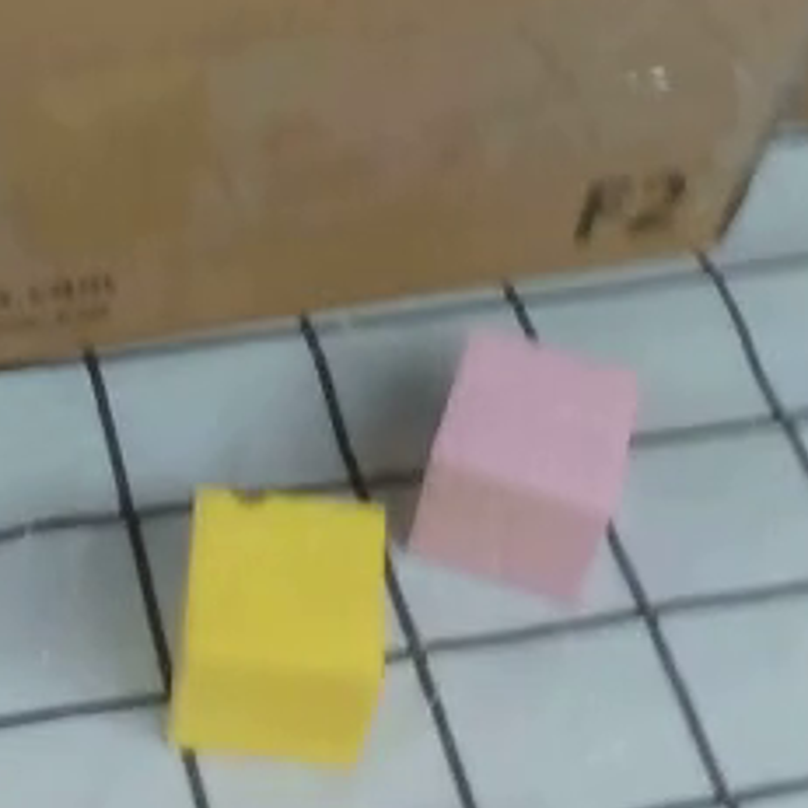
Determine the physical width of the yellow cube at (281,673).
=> 3.7 cm
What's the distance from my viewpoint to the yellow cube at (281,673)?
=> 38.7 cm
